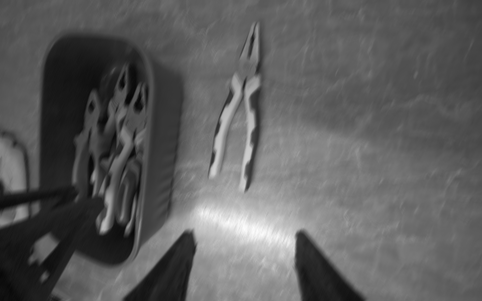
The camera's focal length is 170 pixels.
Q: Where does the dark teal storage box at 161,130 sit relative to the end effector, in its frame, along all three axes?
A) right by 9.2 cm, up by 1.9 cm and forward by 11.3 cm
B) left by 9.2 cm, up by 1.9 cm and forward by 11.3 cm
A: B) left by 9.2 cm, up by 1.9 cm and forward by 11.3 cm
